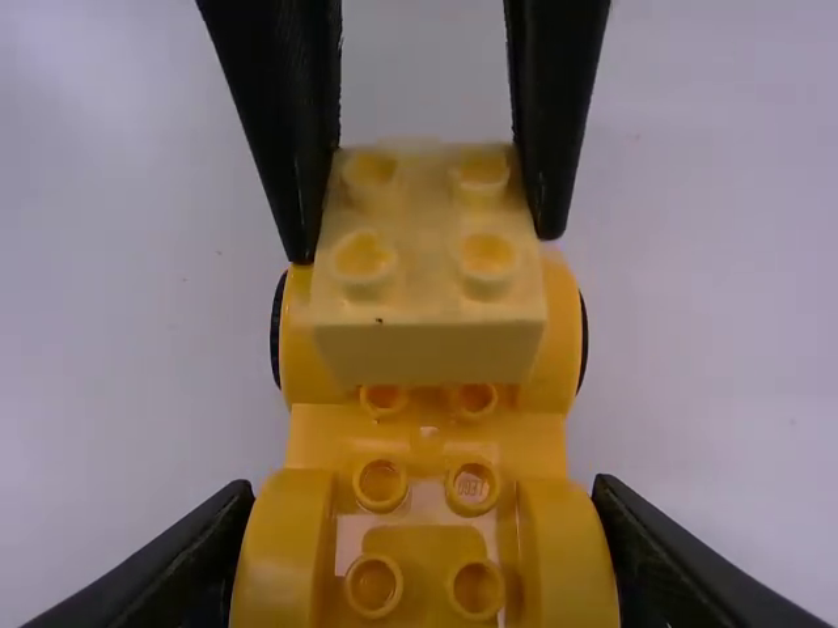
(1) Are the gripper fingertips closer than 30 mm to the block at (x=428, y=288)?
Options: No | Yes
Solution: No
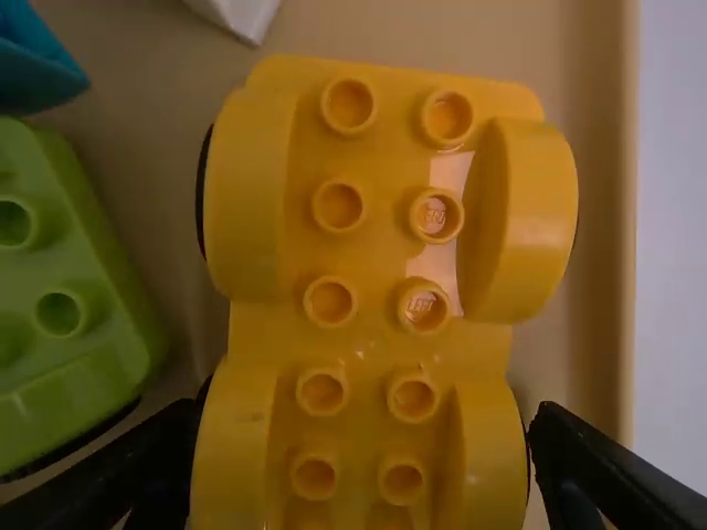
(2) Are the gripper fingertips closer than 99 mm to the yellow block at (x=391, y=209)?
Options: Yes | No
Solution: Yes
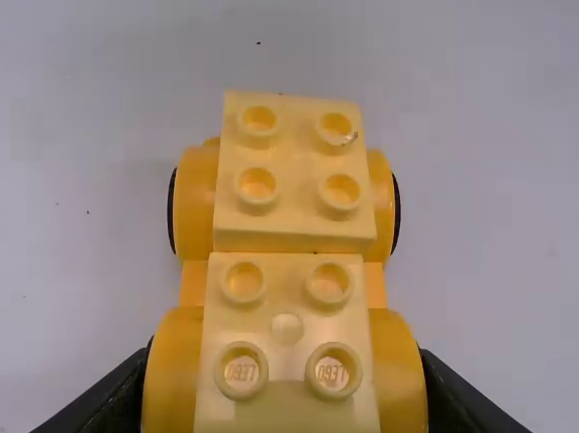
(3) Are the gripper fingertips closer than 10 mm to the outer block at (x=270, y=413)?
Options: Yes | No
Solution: No
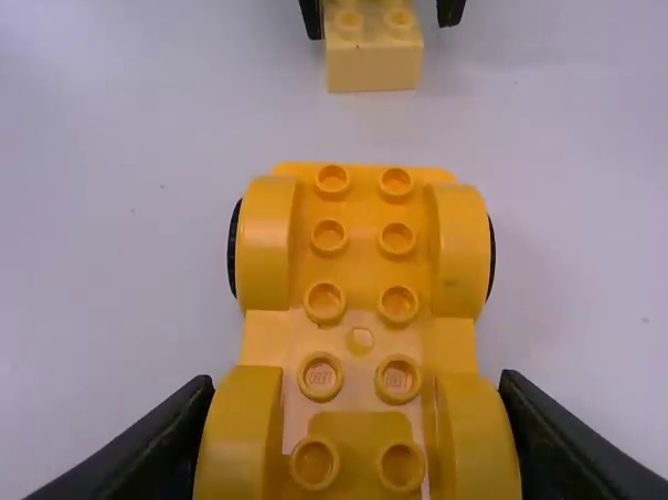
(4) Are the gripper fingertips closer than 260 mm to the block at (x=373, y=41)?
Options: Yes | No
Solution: Yes
